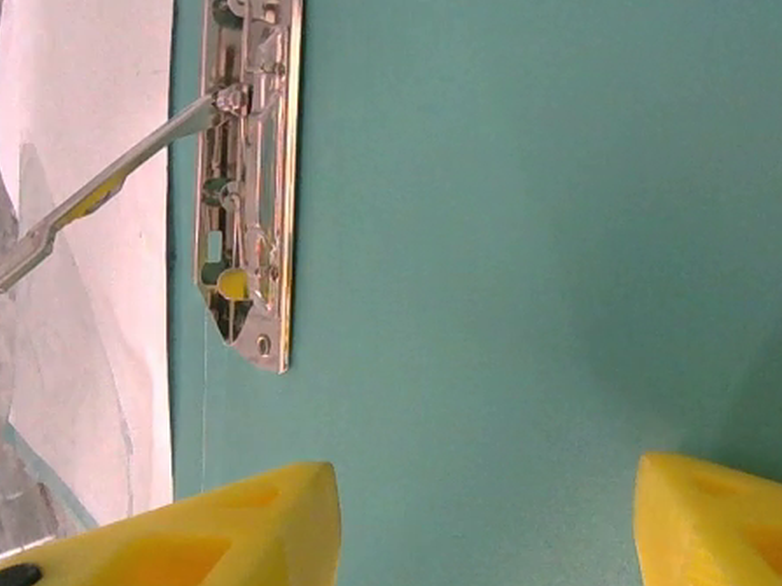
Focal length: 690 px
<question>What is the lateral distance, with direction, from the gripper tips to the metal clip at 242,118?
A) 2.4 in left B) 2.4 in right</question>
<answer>A</answer>
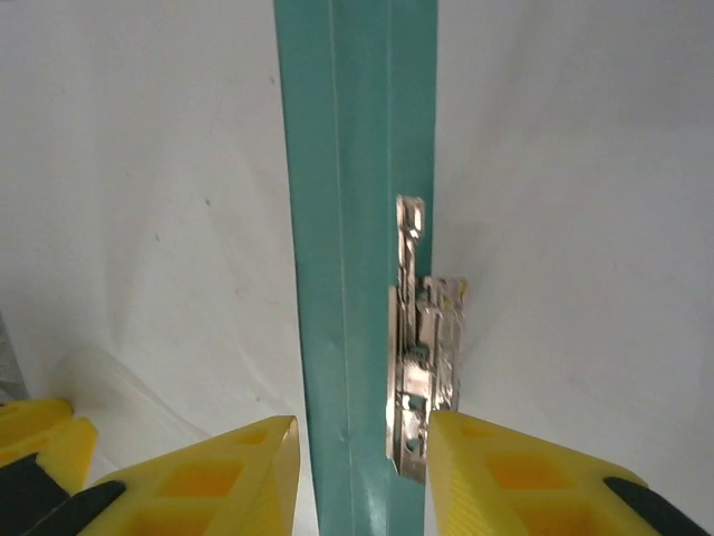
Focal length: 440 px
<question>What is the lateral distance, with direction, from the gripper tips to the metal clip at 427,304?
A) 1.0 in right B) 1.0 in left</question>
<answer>A</answer>
